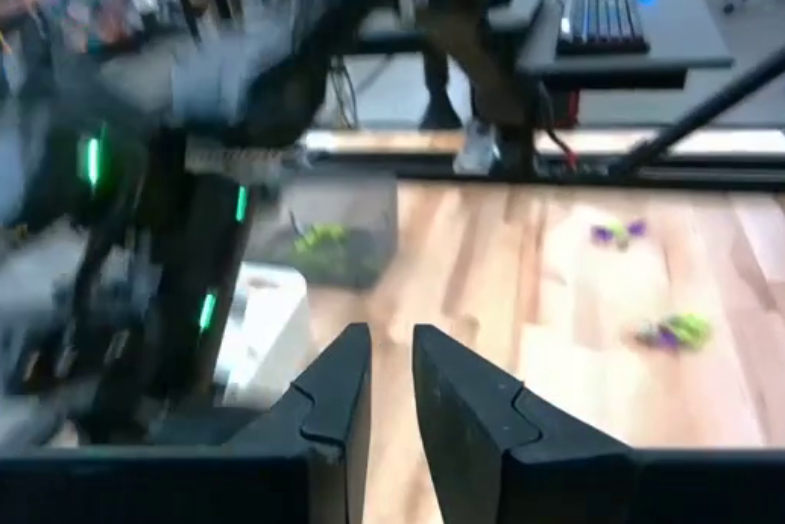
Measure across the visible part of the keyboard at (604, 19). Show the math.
Real span ≈ 14.4 cm
Edges: (561, 21), (640, 18)
Apparent span = √((640 - 561)² + (21 - 18)²) = 79 px
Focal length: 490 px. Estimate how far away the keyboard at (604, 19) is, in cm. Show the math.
Distance = focal length × real span / apparent span = 490 × 14.4 / 79 = 89.3 cm
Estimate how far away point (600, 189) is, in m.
0.66
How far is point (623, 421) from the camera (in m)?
0.39
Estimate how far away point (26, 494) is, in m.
0.04
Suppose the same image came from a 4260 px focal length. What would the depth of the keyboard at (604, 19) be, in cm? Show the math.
Distance = focal length × real span / apparent span = 4260 × 14.4 / 79 = 776.5 cm
